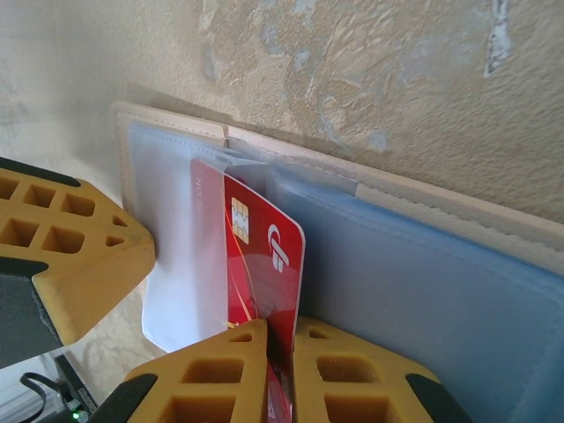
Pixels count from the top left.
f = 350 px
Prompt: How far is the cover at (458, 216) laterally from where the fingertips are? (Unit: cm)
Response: right by 3.2 cm

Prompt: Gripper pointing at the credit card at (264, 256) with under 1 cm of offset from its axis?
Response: no

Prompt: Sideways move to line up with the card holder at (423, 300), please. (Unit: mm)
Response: right by 27 mm

